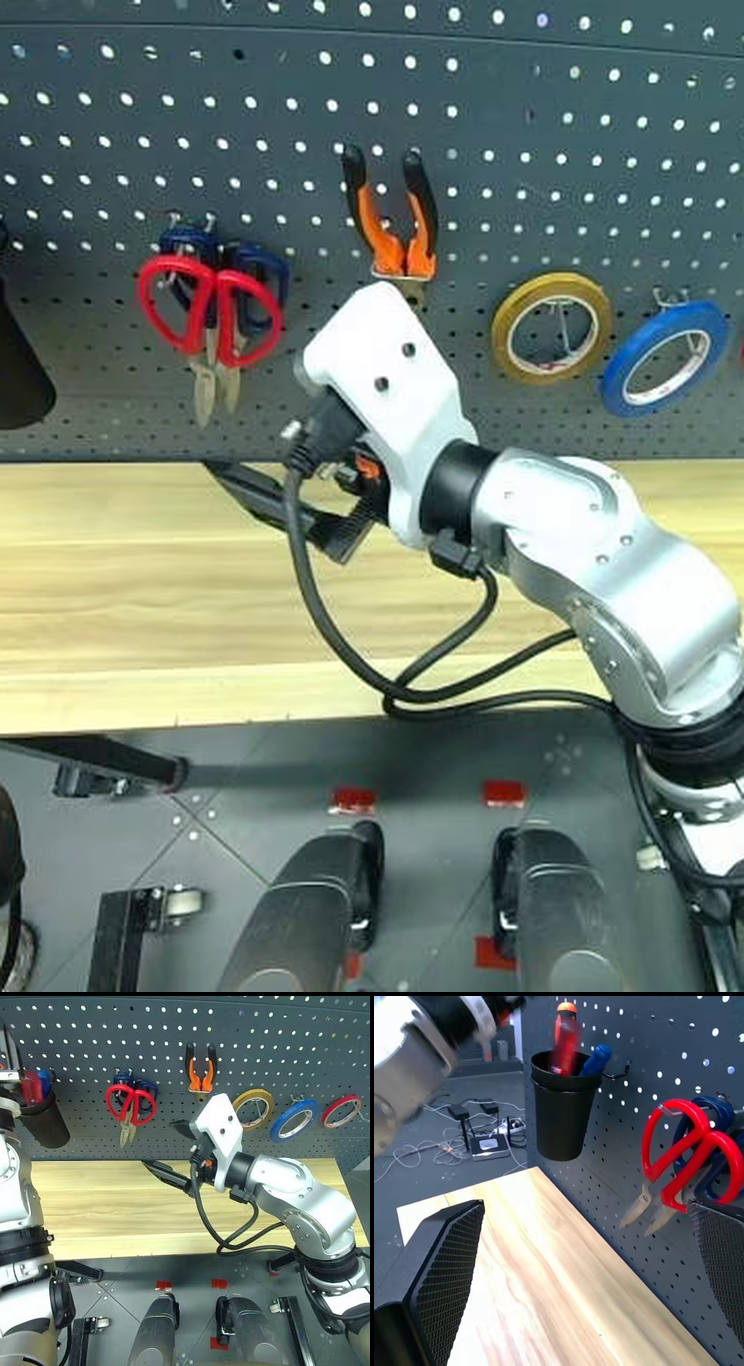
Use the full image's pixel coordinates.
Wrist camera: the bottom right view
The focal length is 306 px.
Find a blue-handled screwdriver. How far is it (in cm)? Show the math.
Position in the image: (597, 1058)
Endpoints: (588, 1075), (606, 1045)
Size in the image = √((606 − 588)² + (1075 − 1045)²) = 35 px
Actual size ≈ 3.3 cm
Distance = focal length × actual size ÷ size in the image = 306 × 3.3 ÷ 35 = 28.9 cm
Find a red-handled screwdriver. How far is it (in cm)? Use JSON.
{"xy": [564, 1042], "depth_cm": 30.0}
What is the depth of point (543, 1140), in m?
0.362
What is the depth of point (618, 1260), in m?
0.450
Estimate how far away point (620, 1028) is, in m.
0.321
